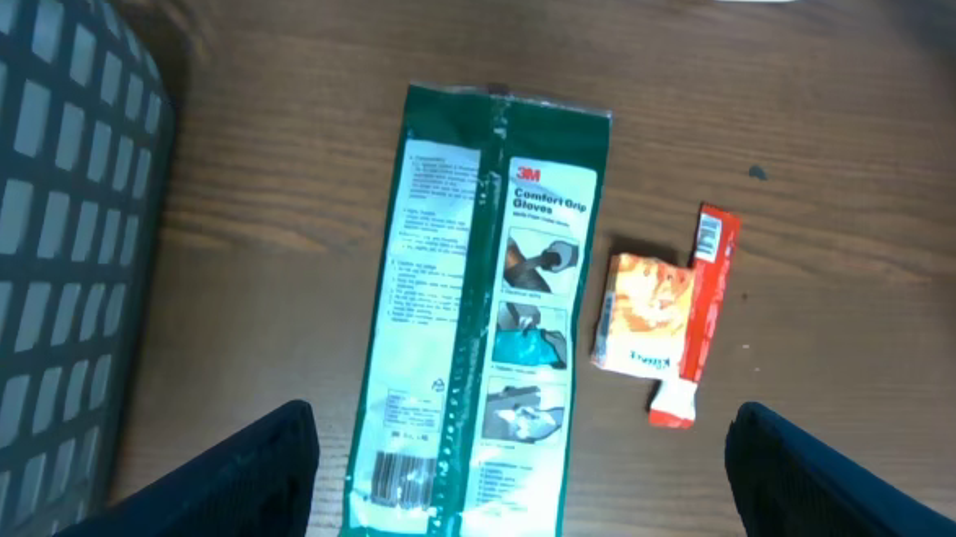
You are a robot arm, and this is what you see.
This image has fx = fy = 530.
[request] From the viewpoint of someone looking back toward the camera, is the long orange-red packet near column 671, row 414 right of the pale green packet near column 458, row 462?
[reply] No.
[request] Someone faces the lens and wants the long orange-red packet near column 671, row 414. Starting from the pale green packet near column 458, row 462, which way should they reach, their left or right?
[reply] Left.
